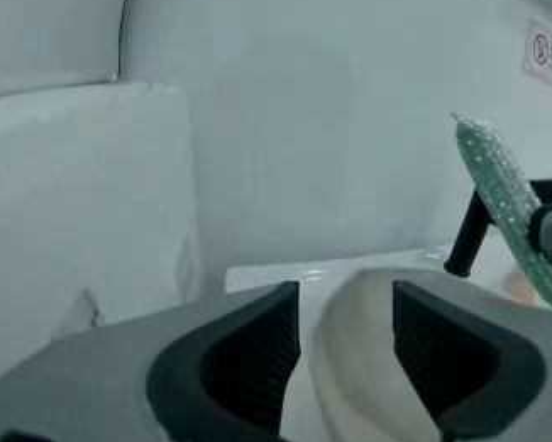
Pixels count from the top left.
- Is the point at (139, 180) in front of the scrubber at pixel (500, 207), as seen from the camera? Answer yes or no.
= No.
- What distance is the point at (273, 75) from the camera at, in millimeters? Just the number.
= 275
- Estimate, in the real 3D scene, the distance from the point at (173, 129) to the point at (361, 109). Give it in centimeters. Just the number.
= 23
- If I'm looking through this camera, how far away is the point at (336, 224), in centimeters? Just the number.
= 38
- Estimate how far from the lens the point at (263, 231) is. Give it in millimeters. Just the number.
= 372
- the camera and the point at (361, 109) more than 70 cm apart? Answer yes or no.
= No.
